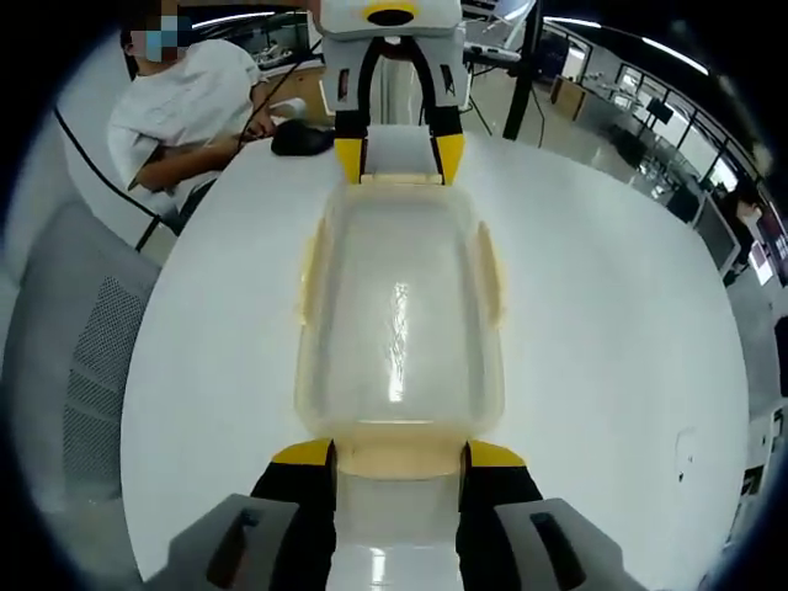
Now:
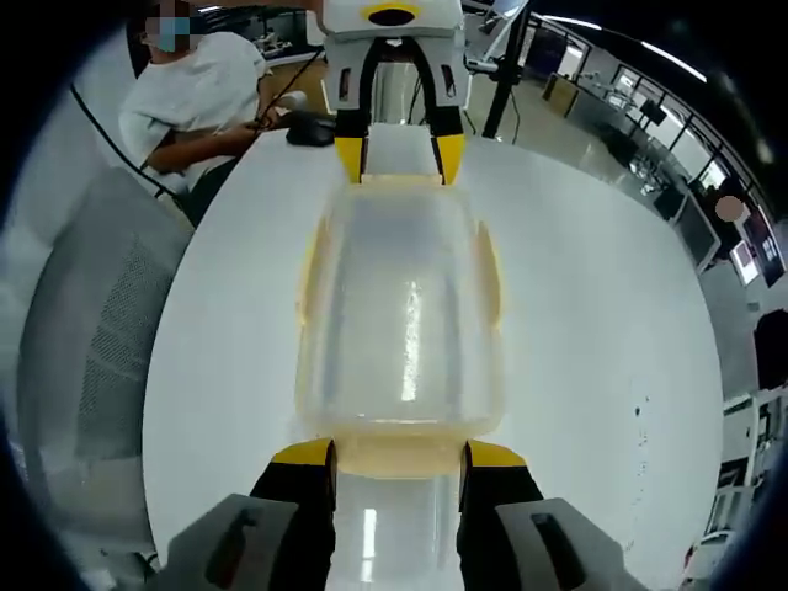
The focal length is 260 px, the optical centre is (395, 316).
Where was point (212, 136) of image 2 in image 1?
[201, 149]
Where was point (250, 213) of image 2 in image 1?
[220, 248]
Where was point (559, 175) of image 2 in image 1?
[597, 185]
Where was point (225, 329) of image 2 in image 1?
[191, 413]
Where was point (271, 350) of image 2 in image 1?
[246, 451]
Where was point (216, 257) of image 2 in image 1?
[179, 310]
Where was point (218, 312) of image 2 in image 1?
[182, 388]
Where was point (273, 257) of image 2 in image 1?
[244, 315]
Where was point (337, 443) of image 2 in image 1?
on the gripper
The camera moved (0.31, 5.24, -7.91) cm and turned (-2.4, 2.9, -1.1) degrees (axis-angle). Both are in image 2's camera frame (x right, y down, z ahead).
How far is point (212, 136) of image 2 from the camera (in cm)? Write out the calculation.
In image 1: (201, 149)
Lens distortion: too large to triangulate
Depth ~ 46.2 cm
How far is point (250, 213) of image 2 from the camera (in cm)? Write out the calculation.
In image 1: (220, 248)
Lens distortion: too large to triangulate
Depth ~ 27.6 cm
